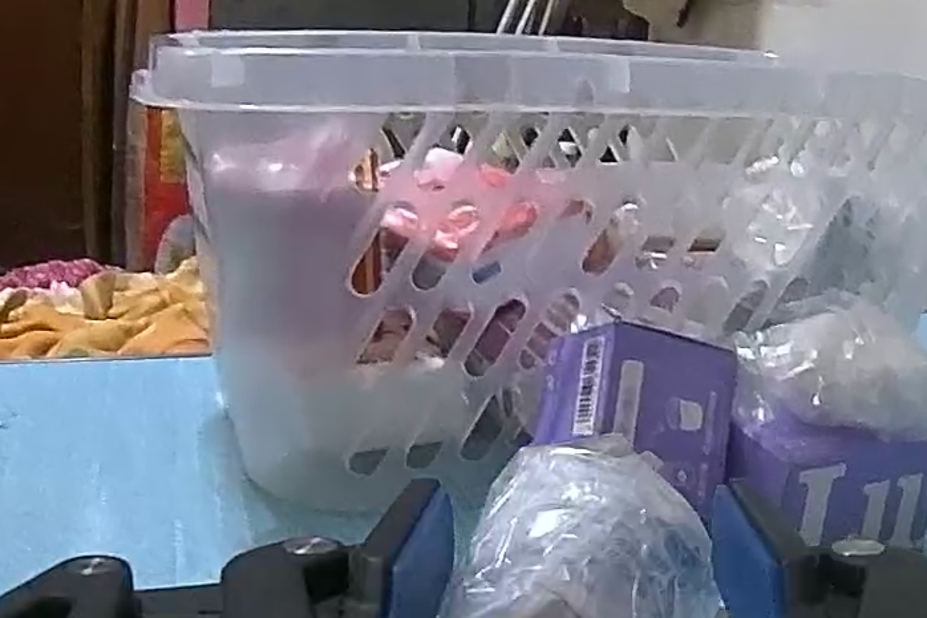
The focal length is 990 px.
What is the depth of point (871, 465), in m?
0.242
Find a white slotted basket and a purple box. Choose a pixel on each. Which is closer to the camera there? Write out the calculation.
White slotted basket: pixel (687, 189), depth ≈ 27.7 cm
Purple box: pixel (650, 387), depth ≈ 24.7 cm
Compare the depths: 24.7 < 27.7
Answer: purple box
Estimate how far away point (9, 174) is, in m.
2.133
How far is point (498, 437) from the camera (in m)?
0.282
